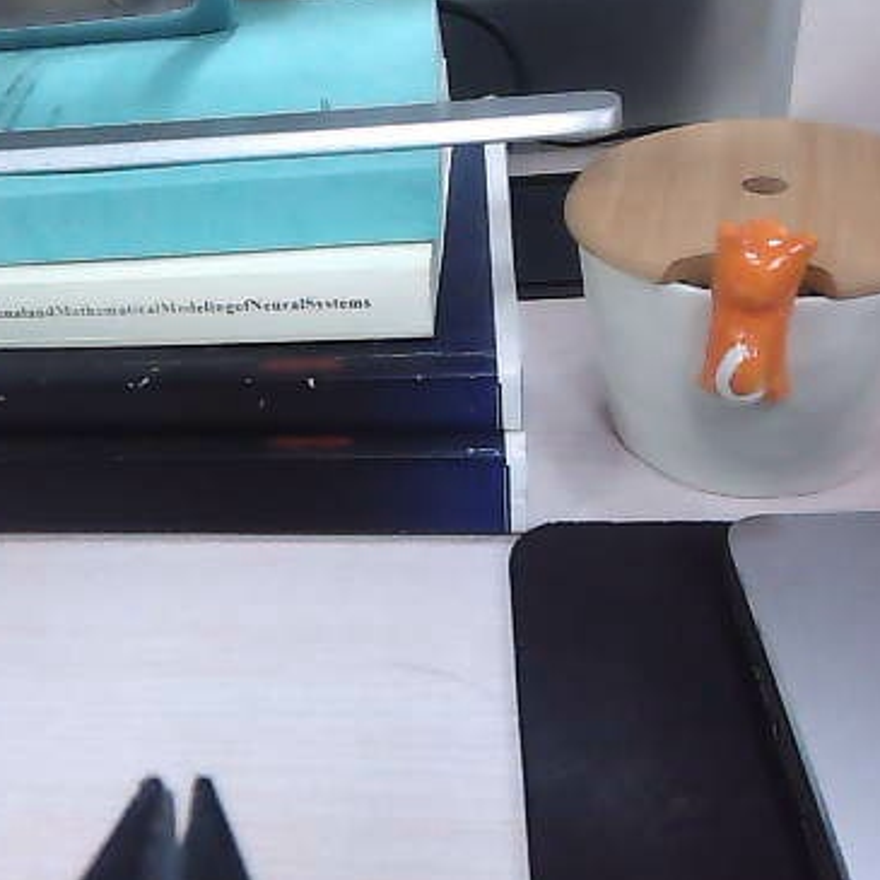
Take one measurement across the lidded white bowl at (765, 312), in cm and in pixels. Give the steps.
Real span ≈ 11.4 cm
Edges: (771, 121), (771, 495)
Span in the image = 495 - 121 = 374 px
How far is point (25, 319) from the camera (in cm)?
34.0
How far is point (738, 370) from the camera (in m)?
0.270
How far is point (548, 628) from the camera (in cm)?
28.4
